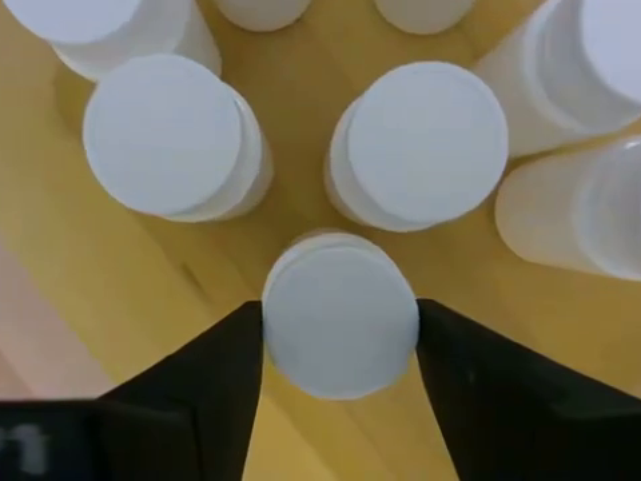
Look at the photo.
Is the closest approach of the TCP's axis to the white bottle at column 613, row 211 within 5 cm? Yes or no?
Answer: no
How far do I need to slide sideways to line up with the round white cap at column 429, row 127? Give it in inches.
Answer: right by 0.7 in
